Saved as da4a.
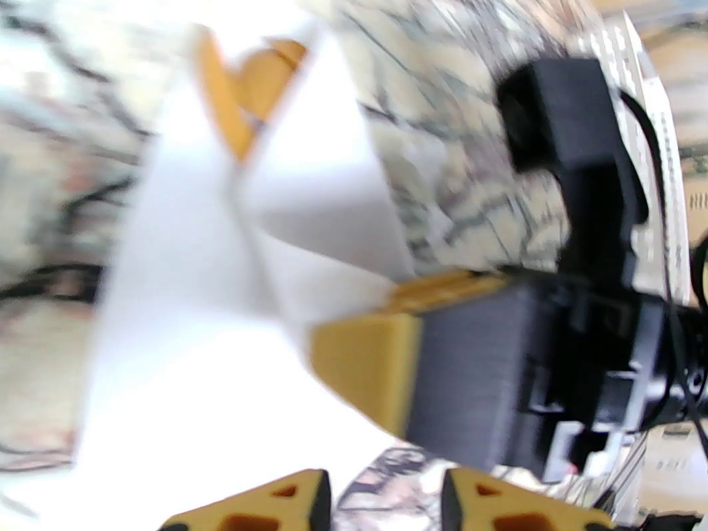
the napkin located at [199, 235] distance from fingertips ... 10 cm
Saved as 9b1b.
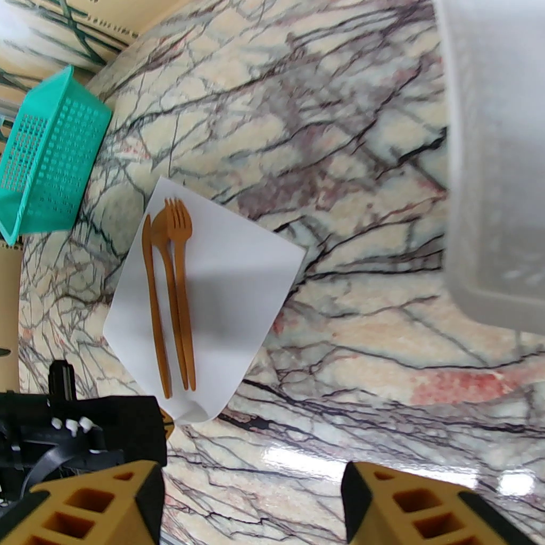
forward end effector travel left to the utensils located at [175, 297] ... 22 cm
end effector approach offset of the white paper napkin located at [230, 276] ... 20 cm
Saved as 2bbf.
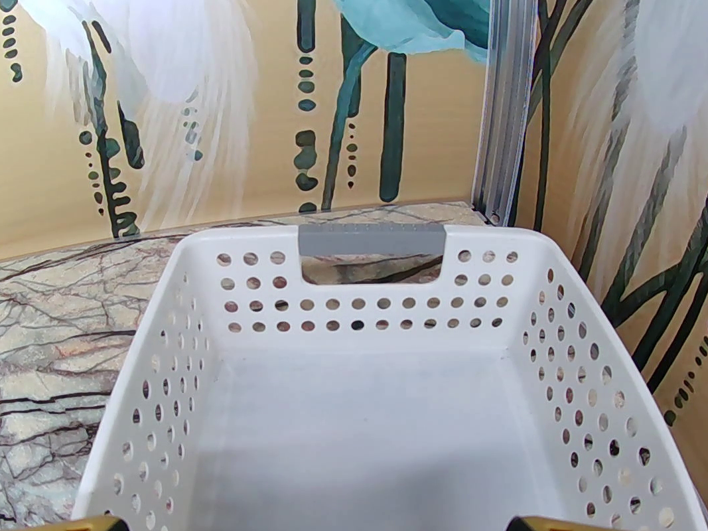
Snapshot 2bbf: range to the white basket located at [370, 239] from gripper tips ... 17 cm
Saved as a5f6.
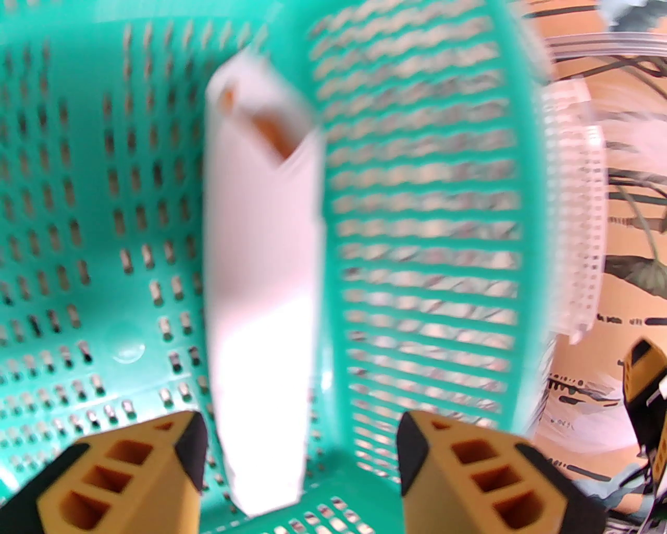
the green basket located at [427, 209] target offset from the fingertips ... Right by 6 cm; up by 4 cm; forward by 6 cm
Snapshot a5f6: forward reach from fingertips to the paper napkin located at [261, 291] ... 4 cm
